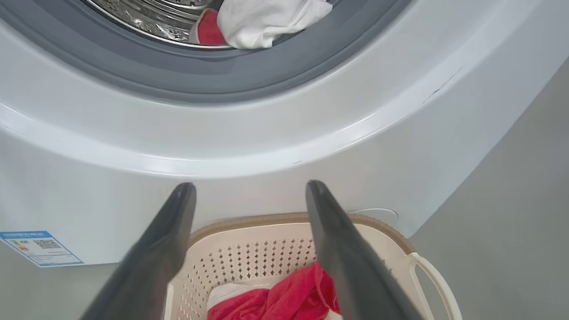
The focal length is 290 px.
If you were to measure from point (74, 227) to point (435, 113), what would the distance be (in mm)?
422

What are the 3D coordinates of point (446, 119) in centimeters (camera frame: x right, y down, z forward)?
(15.2, -3.9, 28.6)

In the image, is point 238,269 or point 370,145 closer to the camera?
point 370,145

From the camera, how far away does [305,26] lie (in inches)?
10.11

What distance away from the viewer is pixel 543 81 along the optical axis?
267mm

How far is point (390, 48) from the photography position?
0.778ft

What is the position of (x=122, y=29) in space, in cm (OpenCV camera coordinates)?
(-14.9, -12.0, 23.9)

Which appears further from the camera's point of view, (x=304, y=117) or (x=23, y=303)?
(x=23, y=303)

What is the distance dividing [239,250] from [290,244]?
0.239 ft

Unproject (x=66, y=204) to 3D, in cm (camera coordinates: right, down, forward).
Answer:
(-24.1, 5.1, 29.1)

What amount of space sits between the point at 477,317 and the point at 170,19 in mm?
575

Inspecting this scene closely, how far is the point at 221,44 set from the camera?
0.931 ft

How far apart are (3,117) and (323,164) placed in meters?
0.297

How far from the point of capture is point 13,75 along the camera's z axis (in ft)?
0.611

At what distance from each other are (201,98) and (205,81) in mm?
18

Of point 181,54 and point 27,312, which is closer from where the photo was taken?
point 181,54

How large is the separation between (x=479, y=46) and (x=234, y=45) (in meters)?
0.211

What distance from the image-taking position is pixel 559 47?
24.0 centimetres

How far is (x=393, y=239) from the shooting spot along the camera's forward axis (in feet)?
1.220

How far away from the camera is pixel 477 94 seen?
267 mm

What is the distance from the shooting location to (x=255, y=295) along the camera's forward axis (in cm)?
41.2
